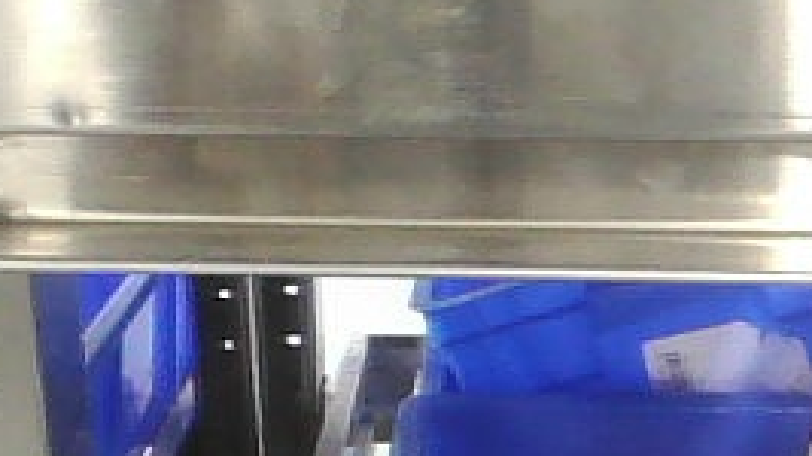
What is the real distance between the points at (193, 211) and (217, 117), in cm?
4.4
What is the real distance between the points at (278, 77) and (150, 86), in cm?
2.6
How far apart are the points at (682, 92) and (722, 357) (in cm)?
67.2
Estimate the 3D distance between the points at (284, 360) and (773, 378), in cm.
48.3
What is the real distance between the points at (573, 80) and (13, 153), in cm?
13.1
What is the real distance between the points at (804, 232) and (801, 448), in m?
0.596
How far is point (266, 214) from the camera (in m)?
0.343
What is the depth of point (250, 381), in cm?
128.1
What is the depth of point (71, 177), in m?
0.343
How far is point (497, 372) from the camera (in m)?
0.962
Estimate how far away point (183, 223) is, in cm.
34.3
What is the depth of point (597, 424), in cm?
90.9
